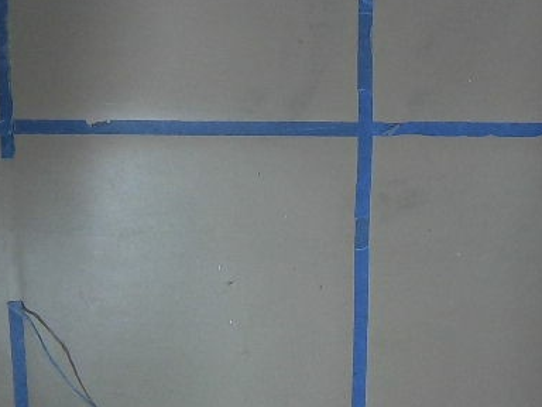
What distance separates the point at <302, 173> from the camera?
Around 0.457 m.
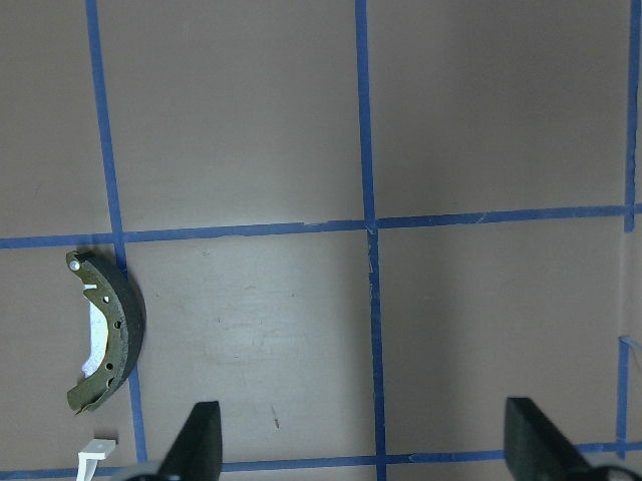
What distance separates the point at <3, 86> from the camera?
Around 0.426 m.
